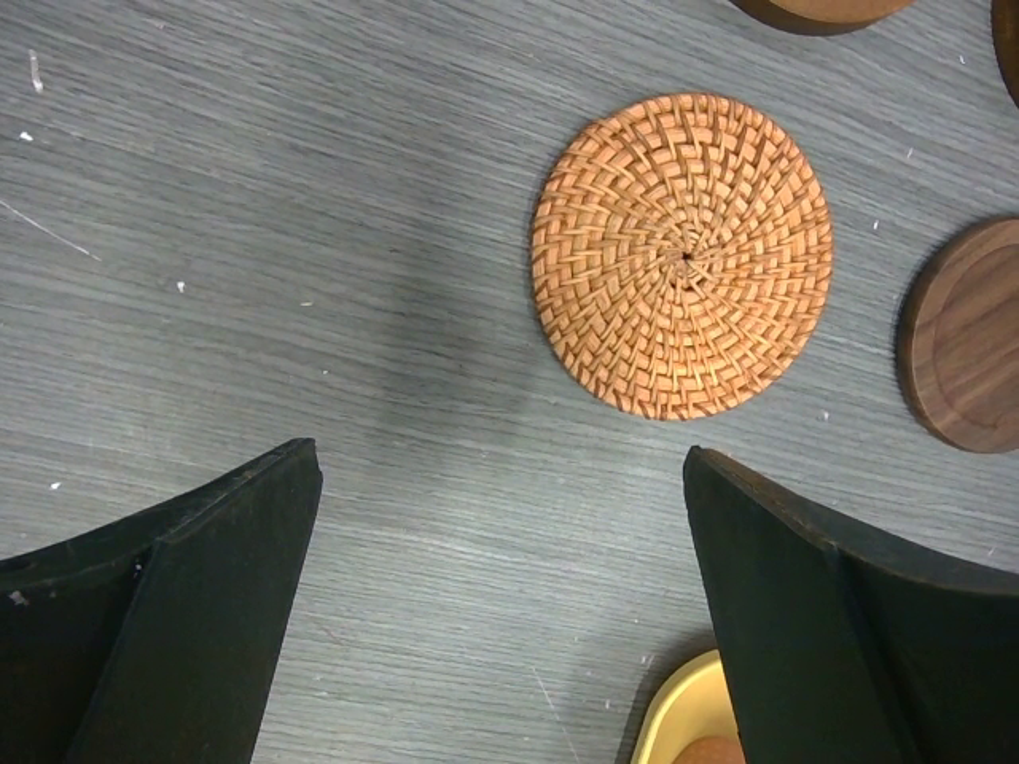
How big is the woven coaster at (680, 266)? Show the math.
Real span ≈ 10.6 cm
Opposite edges: (682, 94), (682, 419)
Span in pixels = 419 - 94 = 325 px
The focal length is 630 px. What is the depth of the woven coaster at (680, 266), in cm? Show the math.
Depth = focal length × real span / span in pixels = 630 × 10.6 / 325 = 20.5 cm
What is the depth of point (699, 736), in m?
0.240
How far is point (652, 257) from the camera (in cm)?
20.4
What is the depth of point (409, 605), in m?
0.215
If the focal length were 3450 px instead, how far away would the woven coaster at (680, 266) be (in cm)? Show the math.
Depth = focal length × real span / span in pixels = 3450 × 10.6 / 325 = 112.5 cm
